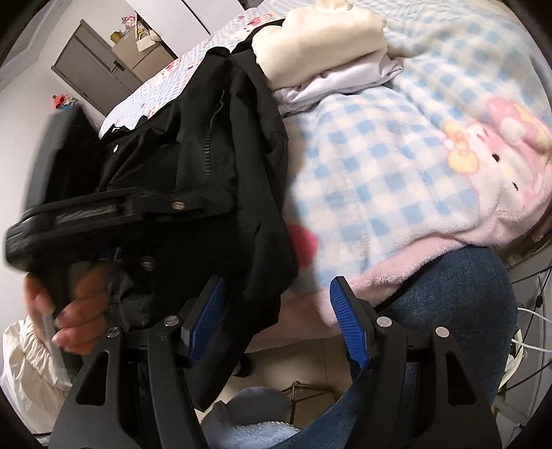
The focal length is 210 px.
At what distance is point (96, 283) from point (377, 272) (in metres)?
0.207

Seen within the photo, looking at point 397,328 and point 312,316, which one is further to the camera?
point 312,316

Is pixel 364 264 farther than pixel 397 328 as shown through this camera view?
Yes

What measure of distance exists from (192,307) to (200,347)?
1.9cm

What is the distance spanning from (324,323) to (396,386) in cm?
11.1

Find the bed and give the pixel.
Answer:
[397, 155]

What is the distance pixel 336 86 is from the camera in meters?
0.196

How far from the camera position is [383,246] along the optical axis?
135 millimetres

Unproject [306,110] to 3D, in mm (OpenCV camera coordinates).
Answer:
(36, -139, 220)

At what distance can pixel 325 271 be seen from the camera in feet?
0.485

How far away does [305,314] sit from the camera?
15.3 centimetres

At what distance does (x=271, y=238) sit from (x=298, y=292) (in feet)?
0.158

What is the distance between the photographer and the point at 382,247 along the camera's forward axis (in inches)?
5.32

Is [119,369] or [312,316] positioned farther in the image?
[312,316]

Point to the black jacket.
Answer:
[207,162]

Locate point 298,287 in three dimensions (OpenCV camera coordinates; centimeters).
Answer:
(1.7, 4.4, 15.6)

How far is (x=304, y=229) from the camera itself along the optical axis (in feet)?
0.533

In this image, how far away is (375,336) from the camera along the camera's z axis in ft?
0.224

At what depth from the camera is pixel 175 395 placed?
0.131 feet
